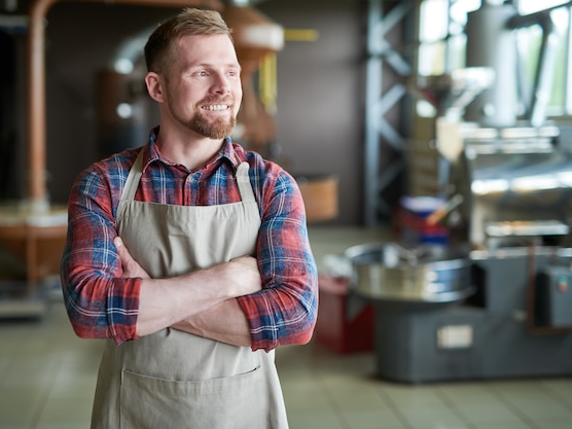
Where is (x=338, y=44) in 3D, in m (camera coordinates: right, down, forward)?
(0.67, -2.16, 9.98)

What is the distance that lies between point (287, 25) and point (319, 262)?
146 inches

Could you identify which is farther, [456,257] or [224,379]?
[456,257]

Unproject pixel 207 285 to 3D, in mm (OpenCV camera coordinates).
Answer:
(-157, 142, 1564)

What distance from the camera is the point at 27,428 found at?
11.8 feet

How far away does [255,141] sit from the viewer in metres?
6.88

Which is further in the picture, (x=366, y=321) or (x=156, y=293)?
(x=366, y=321)

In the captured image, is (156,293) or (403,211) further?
(403,211)

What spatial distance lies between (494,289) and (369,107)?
19.6 ft

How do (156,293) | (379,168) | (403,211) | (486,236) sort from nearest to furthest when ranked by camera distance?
(156,293)
(486,236)
(403,211)
(379,168)

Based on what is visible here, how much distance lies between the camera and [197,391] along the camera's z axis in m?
1.62

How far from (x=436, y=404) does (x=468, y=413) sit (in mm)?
172

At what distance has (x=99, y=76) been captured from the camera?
24.3 ft

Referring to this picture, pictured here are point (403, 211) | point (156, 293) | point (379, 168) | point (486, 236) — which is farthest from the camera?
point (379, 168)

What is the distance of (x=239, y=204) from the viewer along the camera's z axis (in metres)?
1.64

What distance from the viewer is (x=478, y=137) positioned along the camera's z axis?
437cm

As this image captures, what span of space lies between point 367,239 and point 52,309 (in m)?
4.36

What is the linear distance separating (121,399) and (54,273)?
16.3 feet

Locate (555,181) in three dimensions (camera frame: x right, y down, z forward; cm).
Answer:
(145, -18, 423)

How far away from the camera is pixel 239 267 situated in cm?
160

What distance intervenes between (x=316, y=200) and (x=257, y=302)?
14.8 ft

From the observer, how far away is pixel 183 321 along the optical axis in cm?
160

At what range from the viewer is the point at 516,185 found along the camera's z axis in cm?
420
